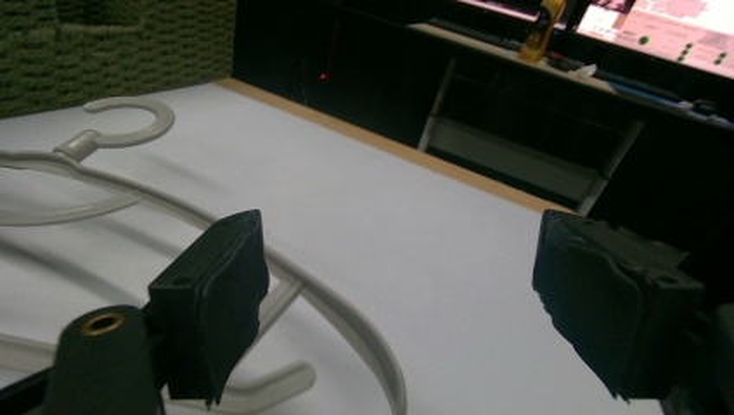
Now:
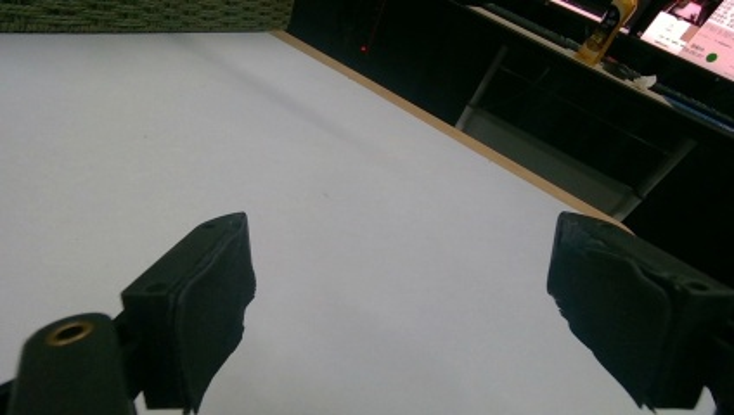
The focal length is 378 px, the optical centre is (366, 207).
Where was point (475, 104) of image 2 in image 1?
[436, 113]
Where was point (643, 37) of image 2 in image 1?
[578, 30]
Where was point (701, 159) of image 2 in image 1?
[655, 134]
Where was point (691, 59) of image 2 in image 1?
[625, 44]
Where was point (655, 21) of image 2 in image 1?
[586, 14]
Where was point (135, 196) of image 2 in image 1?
[85, 263]
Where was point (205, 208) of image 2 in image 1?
[154, 263]
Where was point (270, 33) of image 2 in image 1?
[216, 83]
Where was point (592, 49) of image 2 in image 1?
[532, 48]
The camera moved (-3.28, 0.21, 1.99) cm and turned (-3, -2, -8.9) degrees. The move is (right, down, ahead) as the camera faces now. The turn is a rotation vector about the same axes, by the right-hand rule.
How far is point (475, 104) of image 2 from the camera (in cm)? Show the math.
In image 1: (436, 113)
Lens distortion: small
With the camera's turn undone = (436, 113) rotated by (3, 2, 8.9) degrees = (466, 104)
Shift in x = 466 - 475 = -9 px, too small to triangulate
Depth by eye ~ 166.4 cm
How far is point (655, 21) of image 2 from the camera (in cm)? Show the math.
In image 1: (586, 14)
Lens distortion: small
With the camera's turn undone = (586, 14) rotated by (3, 2, 8.9) degrees = (641, 23)
Shift in x = 641 - 655 = -14 px
Pixels from centre = 641 - 366 = 275 px
Depth = (focal length * move right - pixels from centre * move ahead) / shift = (378 * (-3.28) - 275 * 1.99) / (-14) = (-1239.84 - 547.25) / (-14) = -1787.09 / (-14) = 127.6 cm
